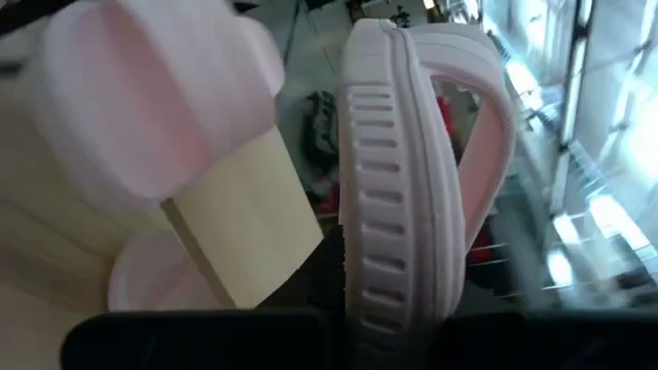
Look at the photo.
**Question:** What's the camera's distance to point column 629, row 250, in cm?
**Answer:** roughly 319.6 cm

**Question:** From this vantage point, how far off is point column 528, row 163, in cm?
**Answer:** roughly 383.4 cm

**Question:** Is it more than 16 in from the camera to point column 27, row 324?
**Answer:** no

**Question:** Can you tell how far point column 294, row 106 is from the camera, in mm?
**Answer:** roughly 3211 mm

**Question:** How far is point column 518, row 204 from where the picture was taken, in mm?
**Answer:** roughly 3953 mm

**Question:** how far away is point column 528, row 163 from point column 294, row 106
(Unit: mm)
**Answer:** roughly 2765 mm

